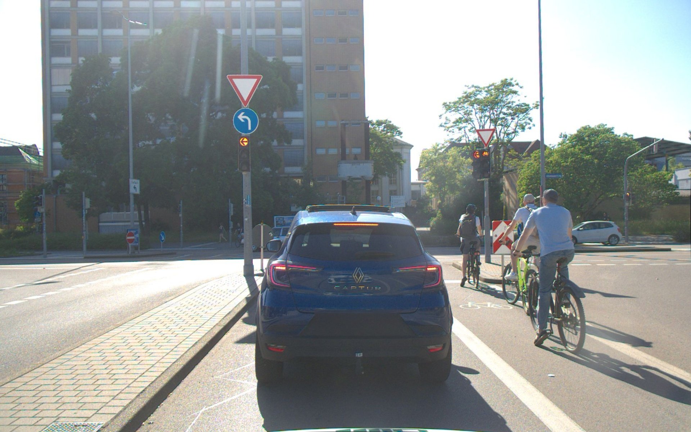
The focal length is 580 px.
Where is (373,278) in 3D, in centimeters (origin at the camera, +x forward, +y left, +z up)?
(488, -19, -53)

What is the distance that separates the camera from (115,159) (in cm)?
4903

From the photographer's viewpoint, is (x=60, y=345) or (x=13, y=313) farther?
(x=13, y=313)

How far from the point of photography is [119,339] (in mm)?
6659

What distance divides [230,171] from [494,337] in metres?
47.4

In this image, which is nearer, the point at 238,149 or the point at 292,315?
the point at 292,315

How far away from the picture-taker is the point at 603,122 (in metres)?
47.5

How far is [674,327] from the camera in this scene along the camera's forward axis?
8.14 meters

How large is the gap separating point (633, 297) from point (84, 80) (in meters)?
49.9

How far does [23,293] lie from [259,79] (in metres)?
6.99

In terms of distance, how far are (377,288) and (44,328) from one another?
5734 mm

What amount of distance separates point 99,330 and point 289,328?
424 centimetres

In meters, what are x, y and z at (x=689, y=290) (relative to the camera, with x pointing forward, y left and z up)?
(11.74, -6.84, -1.51)

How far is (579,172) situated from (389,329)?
40747 millimetres

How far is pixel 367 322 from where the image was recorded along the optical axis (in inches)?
192

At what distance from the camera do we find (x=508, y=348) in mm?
6873

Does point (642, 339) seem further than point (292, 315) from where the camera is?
Yes

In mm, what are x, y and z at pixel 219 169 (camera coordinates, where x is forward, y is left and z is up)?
(52107, 11791, 3663)

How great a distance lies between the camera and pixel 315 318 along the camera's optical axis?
15.7 feet

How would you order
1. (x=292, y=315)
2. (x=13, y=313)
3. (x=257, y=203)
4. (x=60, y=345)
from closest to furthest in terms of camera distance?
(x=292, y=315)
(x=60, y=345)
(x=13, y=313)
(x=257, y=203)

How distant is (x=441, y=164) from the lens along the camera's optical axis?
261 feet

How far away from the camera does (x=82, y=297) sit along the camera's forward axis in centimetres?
1171

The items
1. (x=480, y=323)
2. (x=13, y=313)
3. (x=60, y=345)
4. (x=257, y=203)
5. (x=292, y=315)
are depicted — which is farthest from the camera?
(x=257, y=203)
